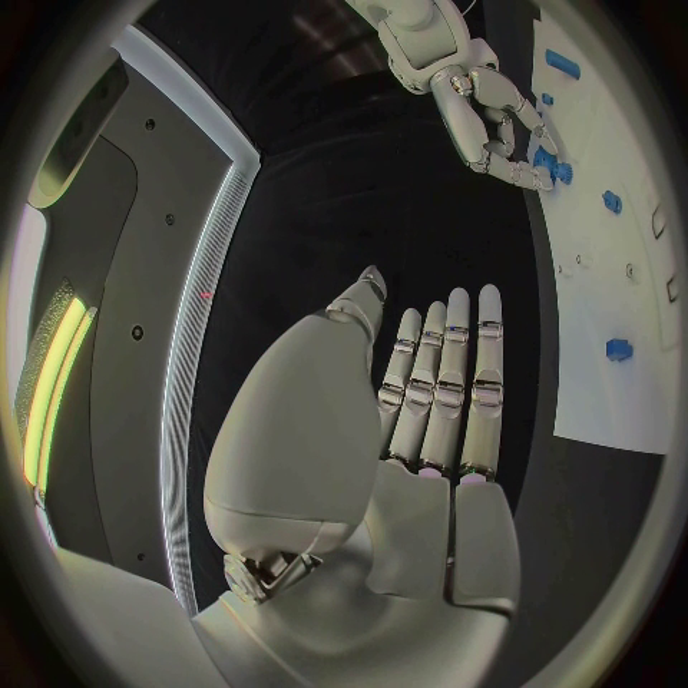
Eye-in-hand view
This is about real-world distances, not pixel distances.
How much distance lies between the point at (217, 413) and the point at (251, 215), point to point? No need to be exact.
The Euclidean distance from the point at (217, 413) to the point at (251, 215) measures 110 centimetres.
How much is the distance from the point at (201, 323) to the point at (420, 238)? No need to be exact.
The straight-line distance between the point at (201, 323) and the point at (420, 238) is 136 centimetres.
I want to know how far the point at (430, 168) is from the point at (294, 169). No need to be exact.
The distance of the point at (430, 168) from the point at (294, 169) is about 91 centimetres.
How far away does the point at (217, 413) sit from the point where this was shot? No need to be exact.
The depth at the point at (217, 413) is 95 centimetres.
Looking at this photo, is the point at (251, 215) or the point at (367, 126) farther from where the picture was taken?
In this photo, of the point at (251, 215) and the point at (367, 126), the more distant one is the point at (251, 215).
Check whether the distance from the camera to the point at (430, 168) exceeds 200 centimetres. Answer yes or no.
no
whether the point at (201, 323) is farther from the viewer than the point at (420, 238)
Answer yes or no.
yes
